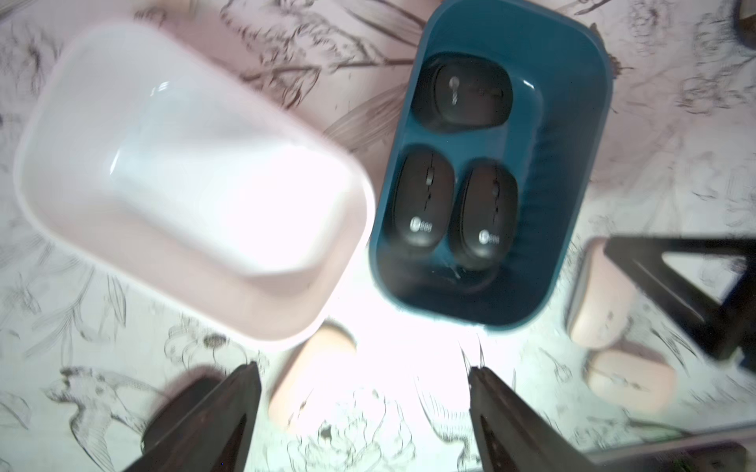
**Question:** Forward gap along the approach axis between gripper tips and the black mouse @ (463, 91)?
[a] 12.0 centimetres [b] 34.8 centimetres [c] 20.4 centimetres [d] 59.3 centimetres
**Answer:** [c] 20.4 centimetres

**Question:** How do I reposition the tool tip sideways and up or down so it's aimed at the black mouse @ (463, 91)?
[a] left by 8.7 centimetres and up by 8.6 centimetres [b] right by 8.7 centimetres and down by 8.6 centimetres [c] right by 8.7 centimetres and up by 8.6 centimetres [d] left by 8.7 centimetres and down by 8.6 centimetres
**Answer:** [c] right by 8.7 centimetres and up by 8.6 centimetres

